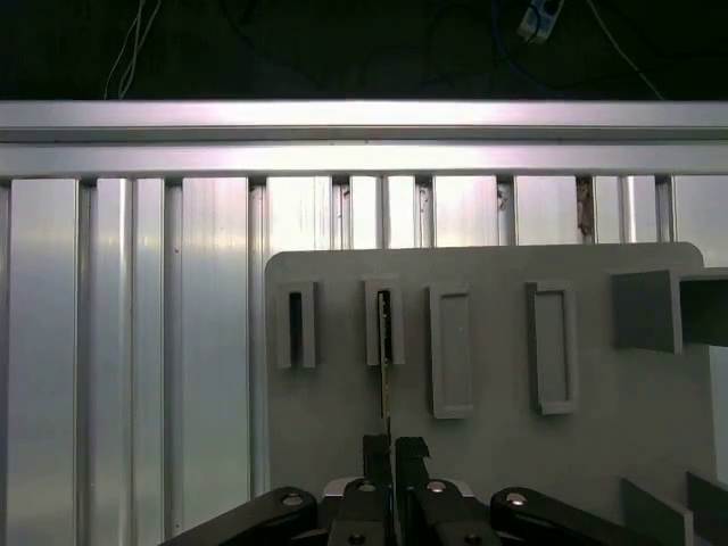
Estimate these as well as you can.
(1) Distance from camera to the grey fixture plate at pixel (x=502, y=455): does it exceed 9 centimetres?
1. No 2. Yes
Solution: 2
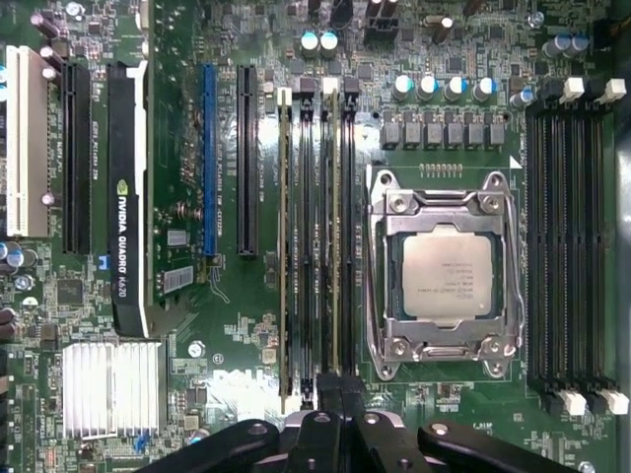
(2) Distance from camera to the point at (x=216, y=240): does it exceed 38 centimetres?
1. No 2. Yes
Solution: 1
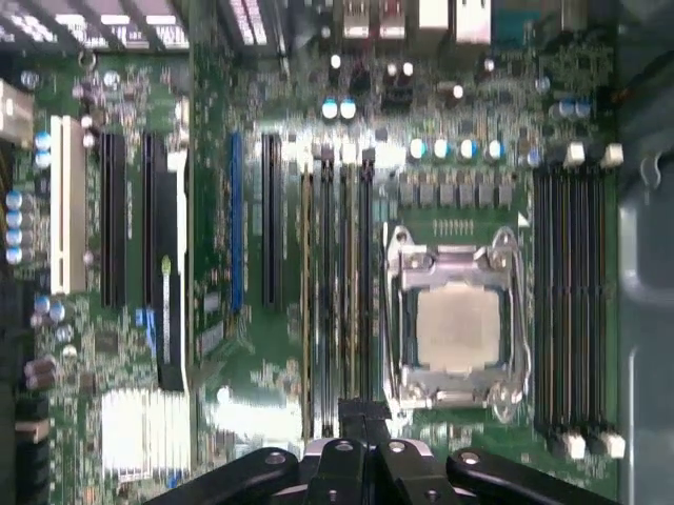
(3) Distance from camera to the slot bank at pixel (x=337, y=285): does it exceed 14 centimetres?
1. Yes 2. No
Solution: 1
